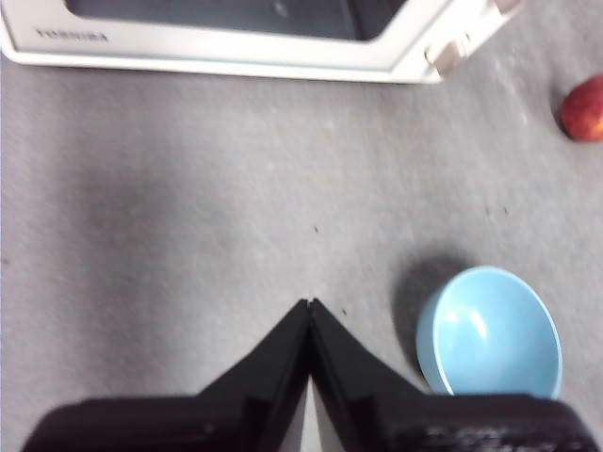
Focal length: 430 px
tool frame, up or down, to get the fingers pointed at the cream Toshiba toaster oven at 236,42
Up.
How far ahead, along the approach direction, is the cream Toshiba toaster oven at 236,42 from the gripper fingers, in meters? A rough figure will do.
0.24 m.
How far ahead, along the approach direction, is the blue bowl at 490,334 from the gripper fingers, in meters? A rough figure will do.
0.22 m.
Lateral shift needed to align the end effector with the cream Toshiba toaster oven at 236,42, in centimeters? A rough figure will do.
5 cm left.
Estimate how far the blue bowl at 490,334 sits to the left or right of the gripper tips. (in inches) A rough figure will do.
6 in right.
